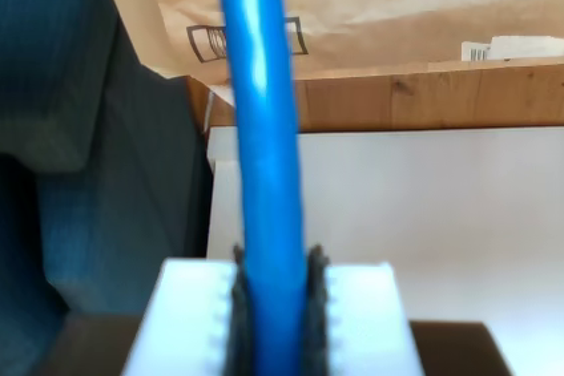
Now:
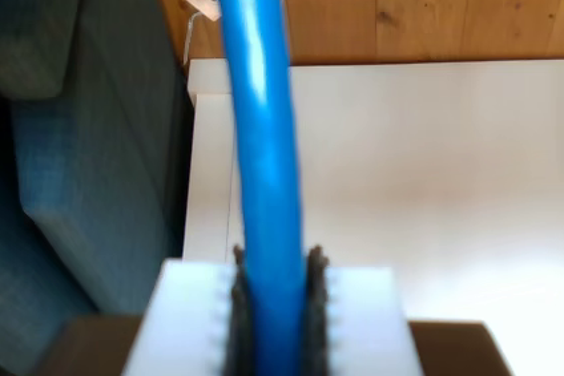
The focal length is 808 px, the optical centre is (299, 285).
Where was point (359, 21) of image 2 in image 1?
[375, 91]
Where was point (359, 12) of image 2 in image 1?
[375, 82]
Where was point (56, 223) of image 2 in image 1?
[78, 293]
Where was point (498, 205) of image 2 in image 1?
[514, 269]
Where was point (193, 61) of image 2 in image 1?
[213, 129]
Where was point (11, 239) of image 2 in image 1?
[34, 309]
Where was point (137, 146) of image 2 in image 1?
[158, 214]
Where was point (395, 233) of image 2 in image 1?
[412, 296]
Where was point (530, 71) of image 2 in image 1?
[543, 137]
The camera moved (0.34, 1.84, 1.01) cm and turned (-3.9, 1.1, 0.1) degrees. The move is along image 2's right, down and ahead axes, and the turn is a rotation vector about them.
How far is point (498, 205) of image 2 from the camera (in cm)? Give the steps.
In image 1: (514, 269)
Lens distortion: small
Without the rotation = (514, 269) rotated by (3.9, -1.1, -0.1) degrees = (498, 214)
Shift in y = 214 − 205 = 9 px, too small to triangulate
Estimated depth ≈ 189.7 cm
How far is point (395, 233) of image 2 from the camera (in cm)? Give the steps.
In image 1: (412, 296)
Lens distortion: small
Without the rotation = (412, 296) rotated by (3.9, -1.1, -0.1) degrees = (396, 241)
Shift in y = 241 − 233 = 8 px, too small to triangulate
Estimated depth ≈ 189.4 cm
